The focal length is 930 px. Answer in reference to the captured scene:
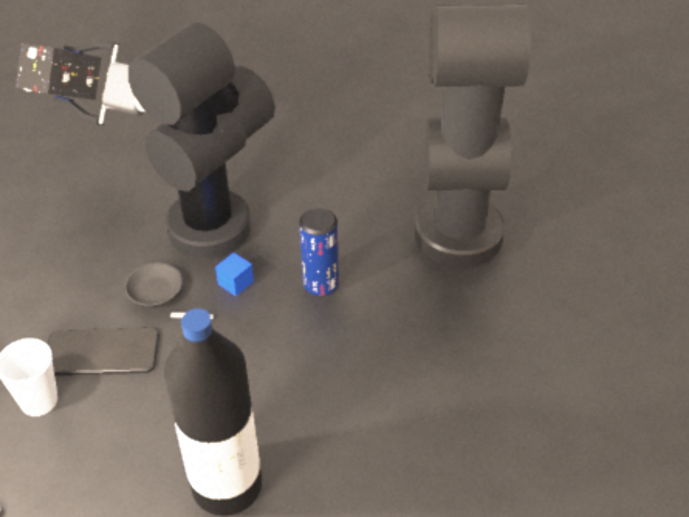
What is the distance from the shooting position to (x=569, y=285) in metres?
1.39

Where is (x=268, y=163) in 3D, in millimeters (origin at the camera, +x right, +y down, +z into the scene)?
(-131, -164, 1586)

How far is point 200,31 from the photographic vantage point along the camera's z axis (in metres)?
1.24

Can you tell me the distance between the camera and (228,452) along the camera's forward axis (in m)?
1.04

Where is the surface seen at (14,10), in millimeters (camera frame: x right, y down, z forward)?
(-723, -544, 1962)

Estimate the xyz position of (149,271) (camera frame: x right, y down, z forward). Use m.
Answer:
(-0.297, 0.020, 1.399)

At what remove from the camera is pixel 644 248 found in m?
1.44

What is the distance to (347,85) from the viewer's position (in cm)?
174.0

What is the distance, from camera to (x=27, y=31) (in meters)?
1.90

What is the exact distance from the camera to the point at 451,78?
115.6 cm

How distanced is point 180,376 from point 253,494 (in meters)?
0.24

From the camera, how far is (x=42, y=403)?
3.981ft

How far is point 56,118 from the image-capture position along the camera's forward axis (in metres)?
1.69
